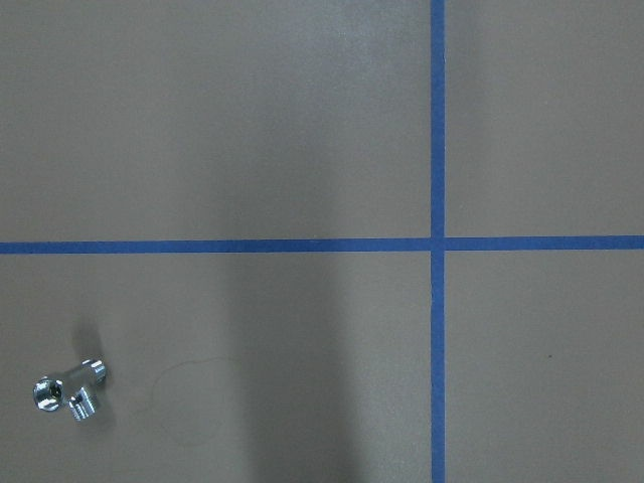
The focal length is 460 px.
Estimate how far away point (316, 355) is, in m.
0.364
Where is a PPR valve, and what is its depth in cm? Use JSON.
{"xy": [72, 387], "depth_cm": 34.0}
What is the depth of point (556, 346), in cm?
34.5
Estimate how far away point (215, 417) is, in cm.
37.4
